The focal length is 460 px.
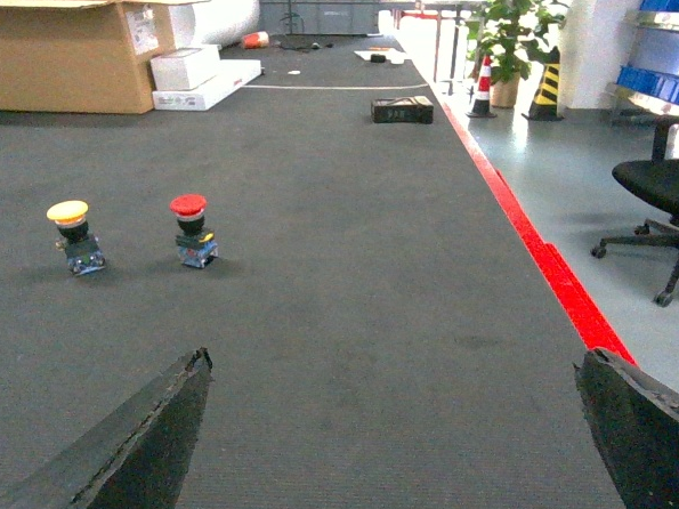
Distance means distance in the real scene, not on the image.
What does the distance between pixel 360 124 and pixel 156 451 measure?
3.454 feet

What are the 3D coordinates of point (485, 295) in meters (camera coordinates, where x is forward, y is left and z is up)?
(0.491, -0.158, -0.044)

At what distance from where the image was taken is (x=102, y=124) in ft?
3.522

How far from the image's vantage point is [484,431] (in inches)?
13.29

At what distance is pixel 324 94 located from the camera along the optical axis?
1.358 meters

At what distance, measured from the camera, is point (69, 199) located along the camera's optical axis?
716 mm

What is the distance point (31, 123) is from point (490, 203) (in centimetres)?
105.1

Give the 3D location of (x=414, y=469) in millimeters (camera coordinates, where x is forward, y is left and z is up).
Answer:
(313, -52, -149)

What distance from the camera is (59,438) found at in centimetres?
33.6

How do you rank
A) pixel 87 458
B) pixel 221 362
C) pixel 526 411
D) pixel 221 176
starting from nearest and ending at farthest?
pixel 87 458, pixel 526 411, pixel 221 362, pixel 221 176

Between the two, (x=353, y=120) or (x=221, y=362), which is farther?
(x=353, y=120)

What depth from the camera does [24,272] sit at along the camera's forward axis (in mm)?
529

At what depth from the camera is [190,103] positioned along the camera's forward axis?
3.860ft

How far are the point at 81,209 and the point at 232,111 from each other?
755 millimetres

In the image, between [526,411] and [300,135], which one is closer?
[526,411]

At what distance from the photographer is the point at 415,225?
641mm

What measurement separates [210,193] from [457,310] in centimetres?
45.1
